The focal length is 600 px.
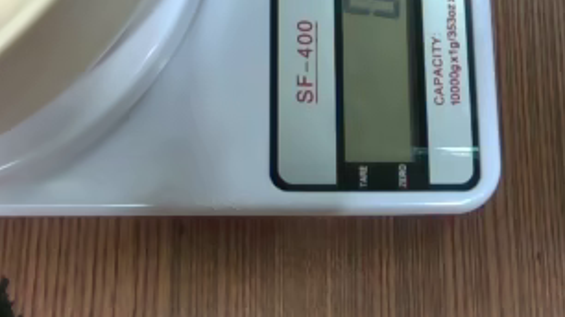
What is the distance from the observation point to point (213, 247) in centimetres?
17.5

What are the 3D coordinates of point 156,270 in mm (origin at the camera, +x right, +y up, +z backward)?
(-36, -31, -175)

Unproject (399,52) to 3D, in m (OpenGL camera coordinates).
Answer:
(0.032, 0.029, -0.159)

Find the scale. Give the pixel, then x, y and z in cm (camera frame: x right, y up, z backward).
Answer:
[178,153], at (-2.6, 0.1, -15.3)

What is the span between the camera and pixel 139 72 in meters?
0.15

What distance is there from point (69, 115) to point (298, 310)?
0.268 ft

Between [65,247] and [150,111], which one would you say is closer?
[150,111]

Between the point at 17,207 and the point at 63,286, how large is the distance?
0.03m

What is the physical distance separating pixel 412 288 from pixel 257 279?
0.144 feet

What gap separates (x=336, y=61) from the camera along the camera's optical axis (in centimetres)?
15.7

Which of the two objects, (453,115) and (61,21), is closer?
(61,21)

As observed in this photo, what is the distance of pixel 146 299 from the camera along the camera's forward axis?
0.571ft

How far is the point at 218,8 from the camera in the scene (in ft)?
0.51

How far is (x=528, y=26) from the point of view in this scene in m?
0.18

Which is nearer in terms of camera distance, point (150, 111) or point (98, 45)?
point (98, 45)

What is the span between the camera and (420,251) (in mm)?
173

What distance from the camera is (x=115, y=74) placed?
14.4 cm

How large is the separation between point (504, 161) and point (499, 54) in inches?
1.27
